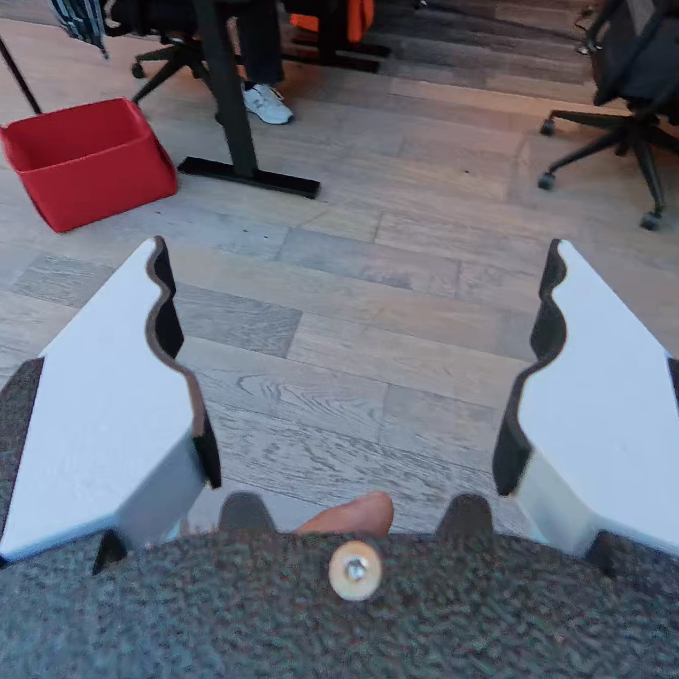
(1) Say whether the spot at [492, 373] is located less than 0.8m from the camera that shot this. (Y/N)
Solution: N.
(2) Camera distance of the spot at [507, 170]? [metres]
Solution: Around 1.67m.
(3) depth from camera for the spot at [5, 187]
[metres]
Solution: Around 1.62m.
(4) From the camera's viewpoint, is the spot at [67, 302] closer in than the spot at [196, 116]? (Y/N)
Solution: Y.
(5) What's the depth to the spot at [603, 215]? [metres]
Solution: Around 1.53m.
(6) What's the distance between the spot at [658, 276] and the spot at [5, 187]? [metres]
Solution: Around 2.38m.
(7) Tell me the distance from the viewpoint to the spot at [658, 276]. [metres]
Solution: Around 1.39m.
